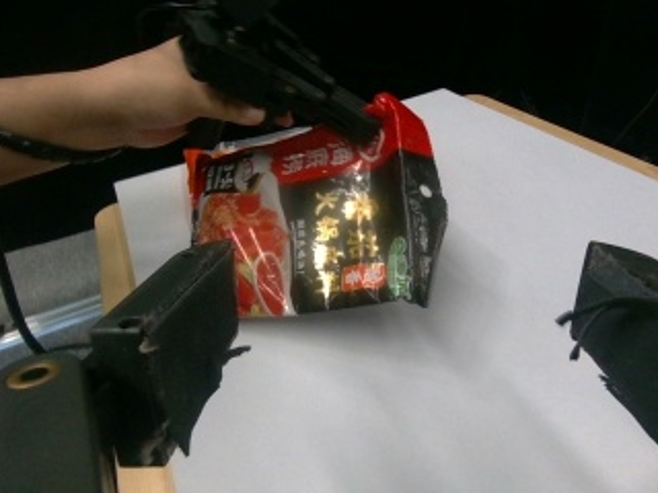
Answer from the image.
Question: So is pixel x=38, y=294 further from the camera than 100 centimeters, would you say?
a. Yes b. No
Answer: a.

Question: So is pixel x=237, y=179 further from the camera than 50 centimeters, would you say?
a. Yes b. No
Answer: b.

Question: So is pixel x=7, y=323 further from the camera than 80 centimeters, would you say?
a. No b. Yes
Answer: b.

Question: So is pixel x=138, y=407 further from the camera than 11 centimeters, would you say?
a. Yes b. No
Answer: b.

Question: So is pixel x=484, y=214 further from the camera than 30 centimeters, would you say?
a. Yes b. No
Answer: a.

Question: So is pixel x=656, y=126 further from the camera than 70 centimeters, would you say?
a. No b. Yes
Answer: b.

